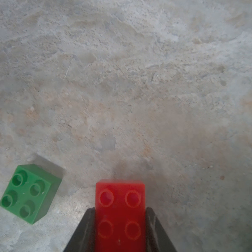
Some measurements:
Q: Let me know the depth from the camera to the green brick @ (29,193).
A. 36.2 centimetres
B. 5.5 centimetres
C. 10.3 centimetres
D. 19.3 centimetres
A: C.
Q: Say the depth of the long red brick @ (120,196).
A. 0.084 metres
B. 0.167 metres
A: A.
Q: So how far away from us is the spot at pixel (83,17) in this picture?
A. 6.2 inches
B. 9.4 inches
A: A.
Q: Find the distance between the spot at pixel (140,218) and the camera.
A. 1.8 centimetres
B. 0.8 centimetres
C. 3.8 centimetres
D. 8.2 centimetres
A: D.
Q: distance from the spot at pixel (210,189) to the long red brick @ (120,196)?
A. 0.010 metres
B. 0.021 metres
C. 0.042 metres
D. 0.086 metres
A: D.
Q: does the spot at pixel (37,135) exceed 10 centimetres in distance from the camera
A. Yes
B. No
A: A.
